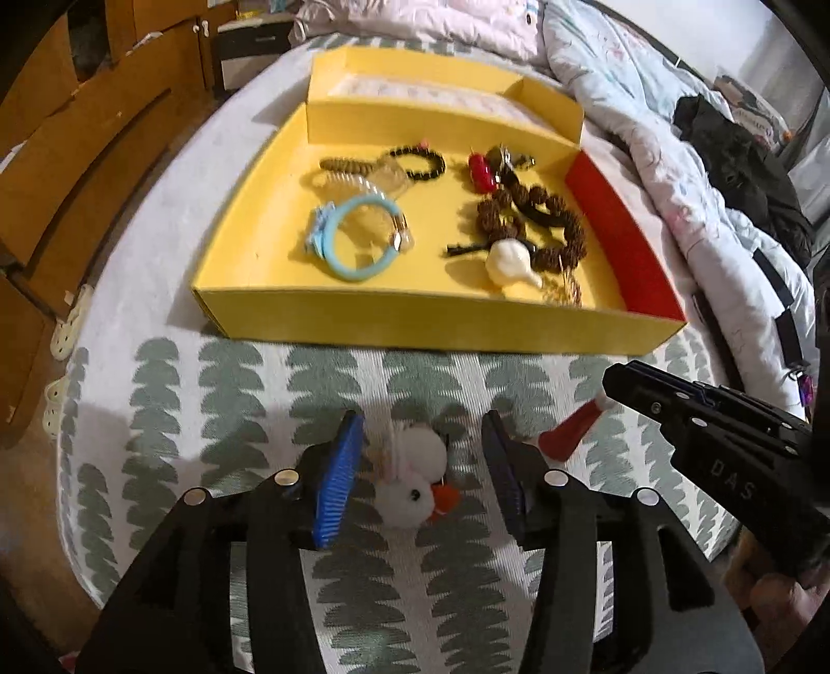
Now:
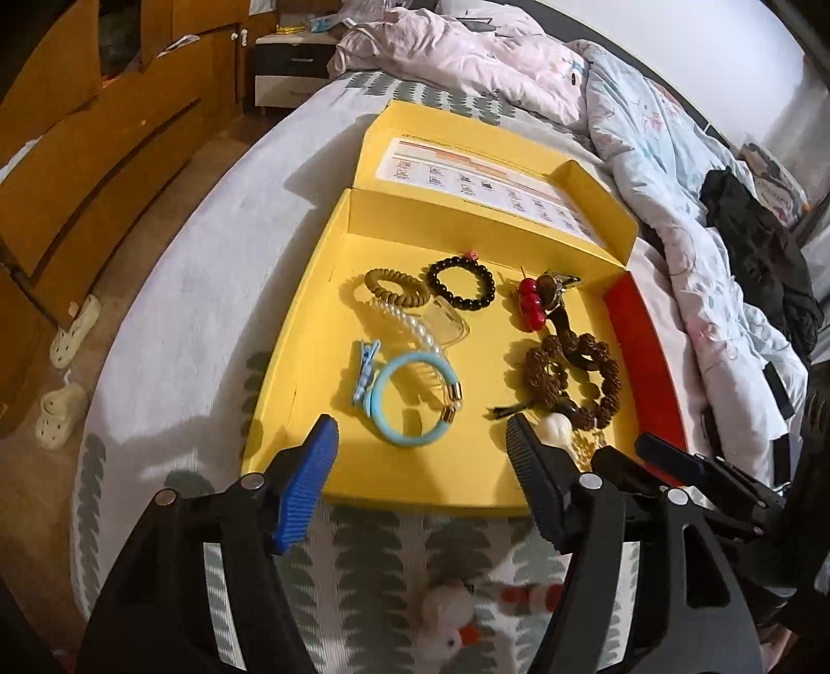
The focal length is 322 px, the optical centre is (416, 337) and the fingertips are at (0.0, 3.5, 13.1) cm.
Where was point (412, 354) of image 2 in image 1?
[358, 198]
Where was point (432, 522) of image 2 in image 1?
[393, 360]
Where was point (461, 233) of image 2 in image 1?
[411, 129]
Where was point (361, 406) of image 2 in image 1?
[313, 248]
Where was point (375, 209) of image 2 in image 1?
[330, 118]
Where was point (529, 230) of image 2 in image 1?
[472, 116]
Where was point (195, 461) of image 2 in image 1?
[163, 328]
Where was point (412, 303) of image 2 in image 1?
[360, 171]
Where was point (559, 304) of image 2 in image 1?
[509, 169]
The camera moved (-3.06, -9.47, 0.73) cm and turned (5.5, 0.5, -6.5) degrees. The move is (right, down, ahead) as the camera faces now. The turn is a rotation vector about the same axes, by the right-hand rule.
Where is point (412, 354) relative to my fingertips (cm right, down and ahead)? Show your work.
Match in image 1: (358, 198)
Lens distortion: too large to triangulate
Estimated depth ≈ 21.5 cm
Right of the camera = (x − centre x) × depth ÷ focal length = (412 − 416) × 21.5 ÷ 322 = -0.3 cm
Down from the camera = (y − centre y) × depth ÷ focal length = (354 − 337) × 21.5 ÷ 322 = 1.1 cm
Offset = (right, down, depth) − fingertips = (-0.3, 1.1, 21.5) − (0.0, 3.5, 13.1) = (-0.3, -2.4, 8.4) cm
Between the fingers? no
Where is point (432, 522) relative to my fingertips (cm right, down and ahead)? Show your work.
Match in image 1: (393, 360)
Lens distortion: too large to triangulate
Estimated depth ≈ 19.6 cm
Right of the camera ≈ 1.1 cm
Down from the camera ≈ 12.8 cm
Offset = (right, down, depth) − fingertips = (1.1, 12.8, 19.6) − (0.0, 3.5, 13.1) = (1.1, 9.3, 6.5) cm
Between the fingers? no
